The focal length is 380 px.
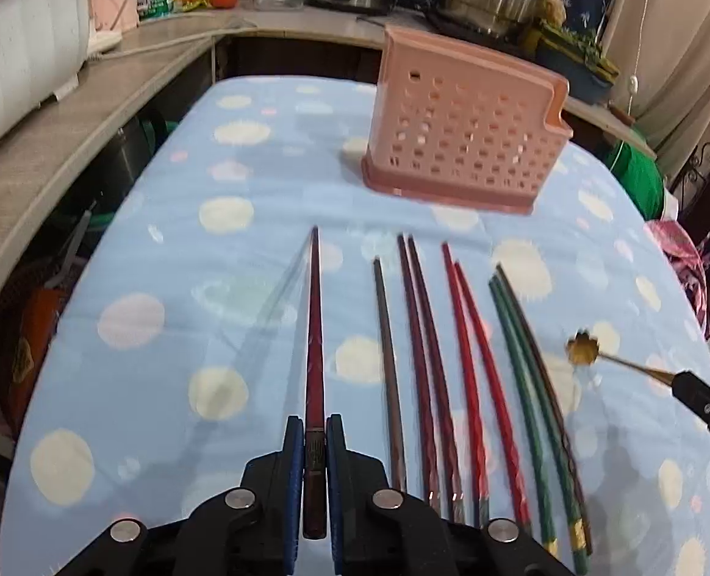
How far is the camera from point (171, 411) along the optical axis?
0.610ft

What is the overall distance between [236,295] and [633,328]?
364 mm

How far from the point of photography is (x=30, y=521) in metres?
0.12

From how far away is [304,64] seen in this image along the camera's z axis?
752mm

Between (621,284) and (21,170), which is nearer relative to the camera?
(21,170)

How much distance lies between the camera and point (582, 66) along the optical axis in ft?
2.20

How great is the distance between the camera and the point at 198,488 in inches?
6.43

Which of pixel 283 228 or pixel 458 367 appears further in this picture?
pixel 283 228

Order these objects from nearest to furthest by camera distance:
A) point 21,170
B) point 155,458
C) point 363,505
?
point 363,505 → point 155,458 → point 21,170

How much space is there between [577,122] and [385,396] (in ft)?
3.23

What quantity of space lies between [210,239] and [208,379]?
0.12 meters

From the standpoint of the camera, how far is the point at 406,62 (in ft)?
0.80

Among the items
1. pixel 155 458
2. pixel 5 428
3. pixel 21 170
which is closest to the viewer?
pixel 155 458

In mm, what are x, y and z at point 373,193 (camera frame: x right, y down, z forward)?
(18, -86, 336)

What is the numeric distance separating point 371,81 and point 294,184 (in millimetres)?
604

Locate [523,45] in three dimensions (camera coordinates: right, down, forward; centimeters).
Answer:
(47.4, -67.1, 79.5)

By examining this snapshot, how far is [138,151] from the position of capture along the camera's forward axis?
522mm

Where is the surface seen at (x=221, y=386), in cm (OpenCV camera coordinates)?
(-7.7, 5.7, 20.2)

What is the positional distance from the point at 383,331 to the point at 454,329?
53 millimetres

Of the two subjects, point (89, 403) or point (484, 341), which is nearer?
point (89, 403)

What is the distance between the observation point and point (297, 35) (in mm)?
605

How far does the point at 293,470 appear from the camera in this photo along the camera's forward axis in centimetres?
8.1

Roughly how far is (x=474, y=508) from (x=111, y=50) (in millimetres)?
697
